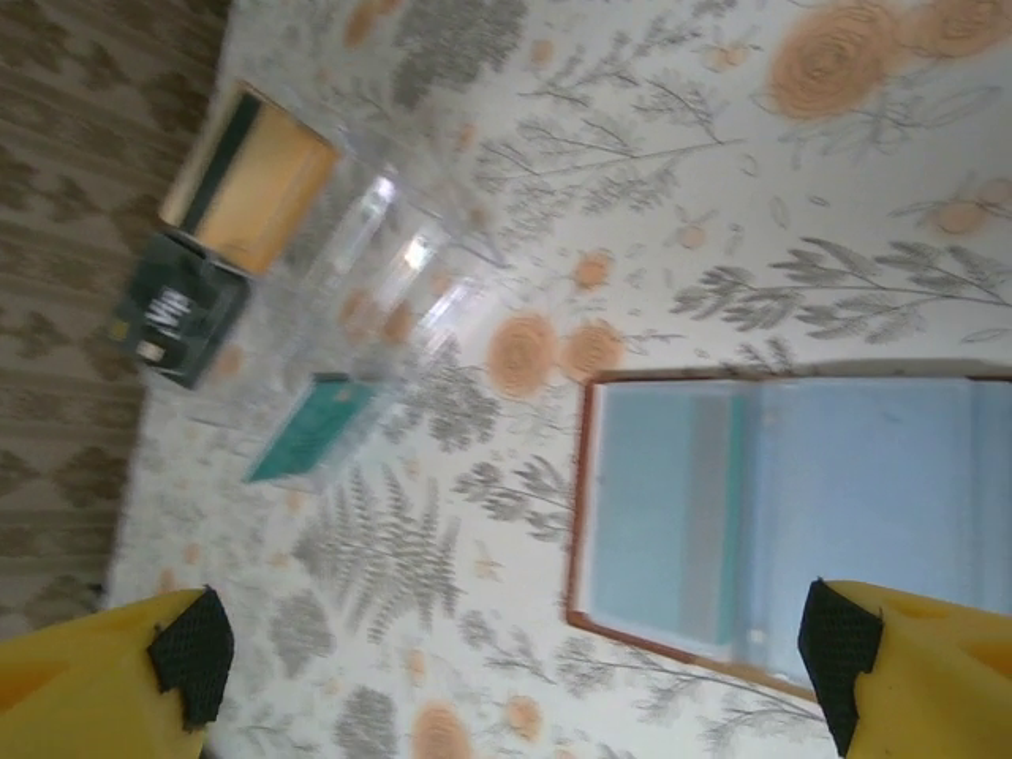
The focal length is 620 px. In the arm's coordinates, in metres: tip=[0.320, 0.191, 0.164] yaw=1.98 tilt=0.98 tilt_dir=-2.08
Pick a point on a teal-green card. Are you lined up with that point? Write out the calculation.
Teal-green card: at (336, 399)
Where the gripper would land, going straight down: (821, 576)
Gap right in the picture ~ -0.234 m
Gap up in the picture ~ 0.097 m
Picture right, in the arm's axes = (cos(yaw), sin(yaw)) = (cos(1.98), sin(1.98)) = (-0.398, 0.917)
Picture up, in the arm's axes = (-sin(yaw), cos(yaw)) = (-0.917, -0.398)
Move = gap right * picture right + gap up * picture up = -0.234 * (-0.398, 0.917) + 0.097 * (-0.917, -0.398) = (0.004, -0.253) m
New position = tip + move = (0.320, 0.191) + (0.004, -0.253) = (0.324, -0.062) m
Length of the move = sqrt(0.004**2 + (-0.253)**2) = 0.253 m
Lined up (within 0.02 m)? 0.253 >= 0.02, so no
